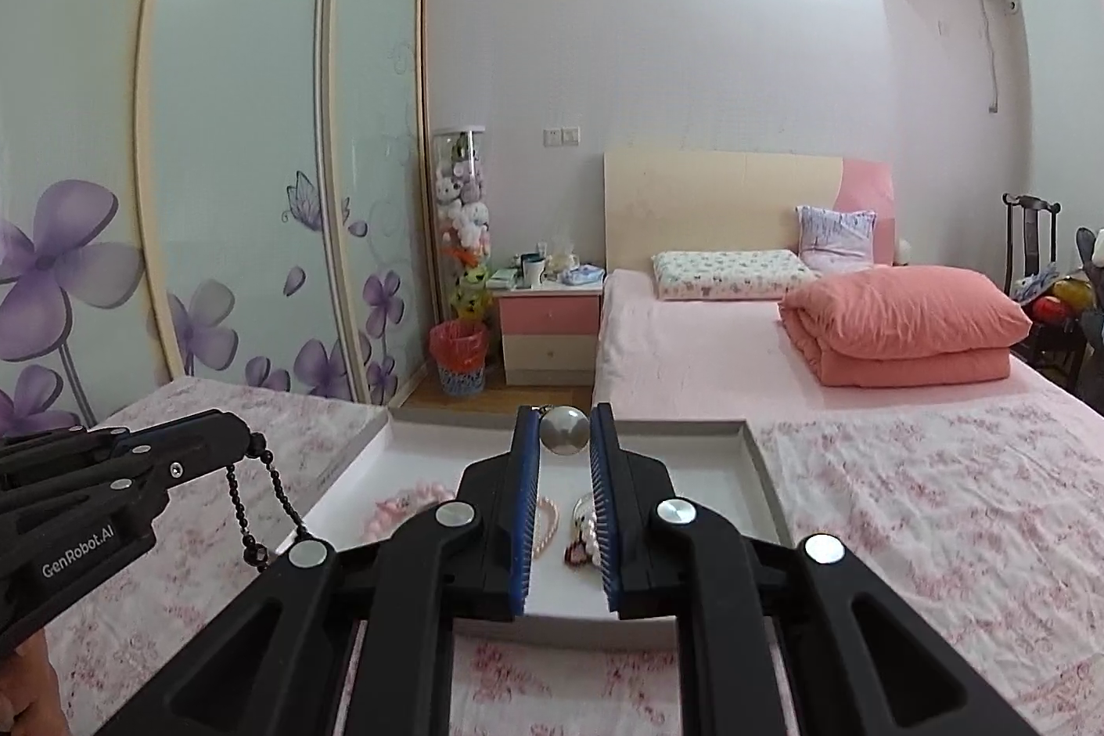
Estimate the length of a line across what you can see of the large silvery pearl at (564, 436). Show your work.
Physical span ≈ 1.3 cm
Endpoints: (564, 405), (564, 455)
Span in pixels = 455 - 405 = 50 px
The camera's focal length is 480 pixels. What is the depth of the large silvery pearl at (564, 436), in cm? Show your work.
Depth = focal length * physical span / span in pixels = 480 * 1.3 / 50 = 12.5 cm
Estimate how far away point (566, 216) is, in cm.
232.7
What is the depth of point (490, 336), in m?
2.260
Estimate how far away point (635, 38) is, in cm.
206.9
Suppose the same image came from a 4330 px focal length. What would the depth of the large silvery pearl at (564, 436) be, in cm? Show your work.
Depth = focal length * physical span / span in pixels = 4330 * 1.3 / 50 = 112.6 cm
